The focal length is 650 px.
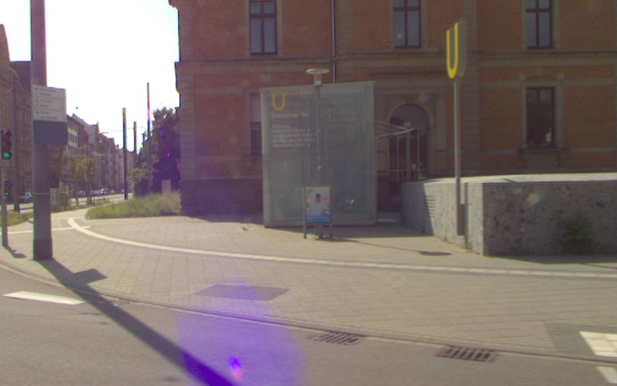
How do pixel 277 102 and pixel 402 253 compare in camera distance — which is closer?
pixel 402 253

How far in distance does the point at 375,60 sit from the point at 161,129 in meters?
45.4

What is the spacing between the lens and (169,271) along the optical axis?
38.2 ft

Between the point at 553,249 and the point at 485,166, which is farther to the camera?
the point at 485,166

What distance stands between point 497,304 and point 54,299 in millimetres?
6061

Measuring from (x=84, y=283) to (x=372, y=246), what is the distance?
22.0ft

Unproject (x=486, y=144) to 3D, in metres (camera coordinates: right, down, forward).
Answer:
(7.67, -2.08, 31.00)

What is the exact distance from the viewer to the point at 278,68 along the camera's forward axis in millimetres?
29167

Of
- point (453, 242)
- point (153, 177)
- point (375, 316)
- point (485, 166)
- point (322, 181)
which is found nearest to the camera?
point (375, 316)

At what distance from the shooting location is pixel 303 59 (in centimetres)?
2929

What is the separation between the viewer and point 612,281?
10361 millimetres

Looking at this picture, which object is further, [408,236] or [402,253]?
[408,236]

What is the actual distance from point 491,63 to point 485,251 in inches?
776

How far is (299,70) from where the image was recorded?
2936 cm

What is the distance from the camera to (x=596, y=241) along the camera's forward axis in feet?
42.9

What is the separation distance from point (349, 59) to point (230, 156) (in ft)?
21.3

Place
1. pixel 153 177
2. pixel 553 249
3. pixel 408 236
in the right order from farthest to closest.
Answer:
pixel 153 177 → pixel 408 236 → pixel 553 249

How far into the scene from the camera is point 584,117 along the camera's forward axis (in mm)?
31813

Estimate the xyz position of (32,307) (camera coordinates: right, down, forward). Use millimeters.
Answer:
(-3736, 1507, 8329)

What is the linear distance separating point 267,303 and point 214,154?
66.6ft

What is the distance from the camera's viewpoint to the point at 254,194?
1141 inches

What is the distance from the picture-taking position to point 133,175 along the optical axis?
7173cm

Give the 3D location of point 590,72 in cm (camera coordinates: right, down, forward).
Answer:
(1219, -514, 3183)
